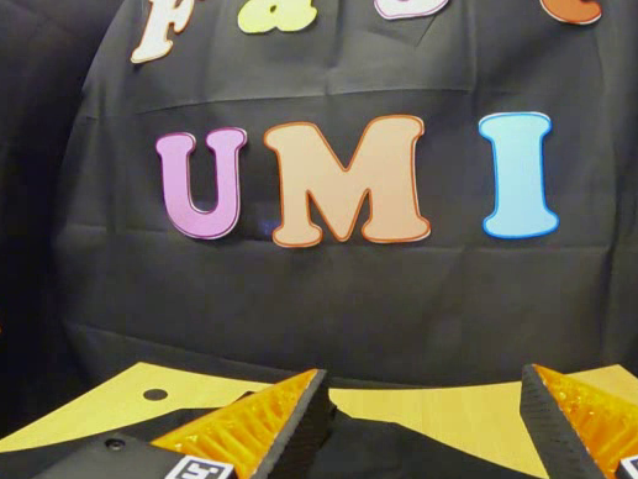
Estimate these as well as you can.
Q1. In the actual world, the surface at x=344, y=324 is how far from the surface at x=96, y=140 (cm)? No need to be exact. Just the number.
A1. 91

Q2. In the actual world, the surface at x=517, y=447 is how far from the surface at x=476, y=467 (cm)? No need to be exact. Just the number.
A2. 8

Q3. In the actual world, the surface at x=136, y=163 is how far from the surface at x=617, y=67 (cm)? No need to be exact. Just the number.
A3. 125

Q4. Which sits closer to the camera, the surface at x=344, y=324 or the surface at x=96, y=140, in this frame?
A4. surface at x=344, y=324

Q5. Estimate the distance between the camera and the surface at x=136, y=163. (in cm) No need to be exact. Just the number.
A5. 102

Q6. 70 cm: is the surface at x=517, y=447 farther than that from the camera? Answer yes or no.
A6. no

